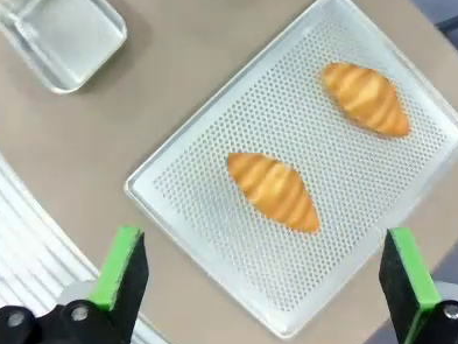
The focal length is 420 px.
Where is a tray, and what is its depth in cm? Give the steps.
Pixel: (381, 187)
Endpoints: (201, 266), (407, 60)
Apparent span = √((407 − 201)² + (266 − 60)²) = 291 px
Actual span ≈ 41.0 cm
Depth = focal length × actual span ÷ apparent span = 420 × 41.0 ÷ 291 = 59.2 cm
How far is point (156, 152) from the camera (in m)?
0.53
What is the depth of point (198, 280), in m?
0.53
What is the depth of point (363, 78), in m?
0.54
